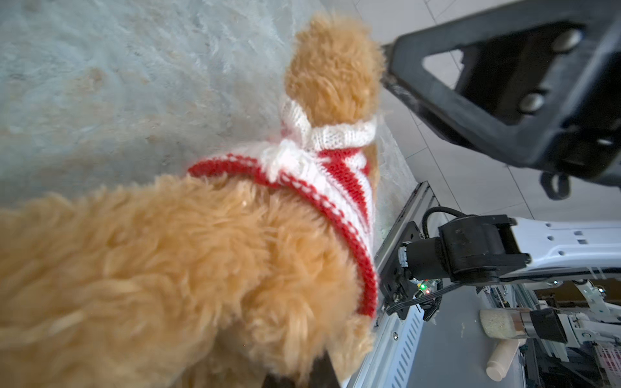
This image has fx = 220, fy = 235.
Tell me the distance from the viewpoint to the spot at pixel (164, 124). 21.1 centimeters
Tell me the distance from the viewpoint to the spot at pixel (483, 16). 9.3 centimeters
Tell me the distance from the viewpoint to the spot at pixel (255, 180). 8.5 centimeters
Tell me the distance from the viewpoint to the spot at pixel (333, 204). 9.1 centimeters
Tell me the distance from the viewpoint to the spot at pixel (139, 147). 19.2 centimeters
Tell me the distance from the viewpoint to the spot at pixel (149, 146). 19.7 centimeters
